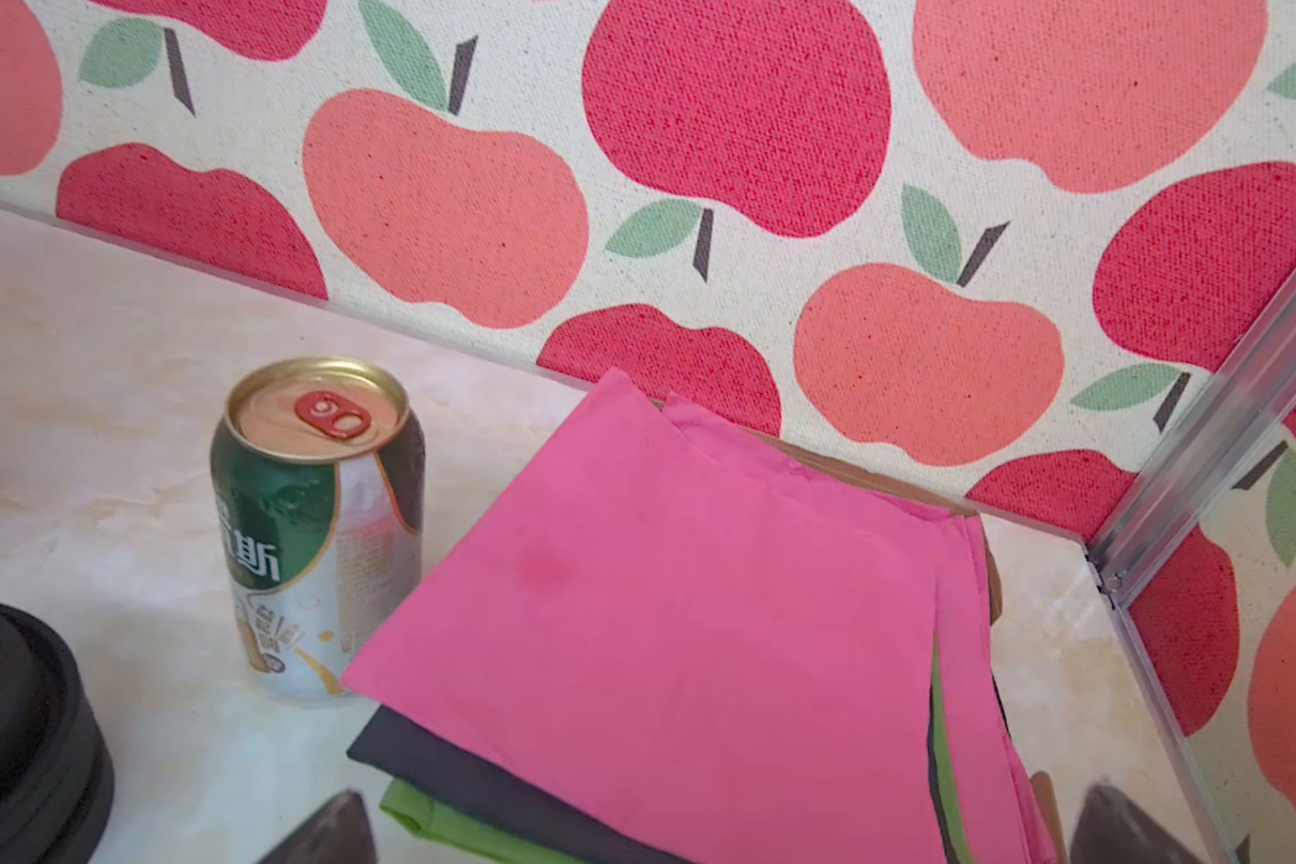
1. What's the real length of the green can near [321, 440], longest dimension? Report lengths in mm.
123
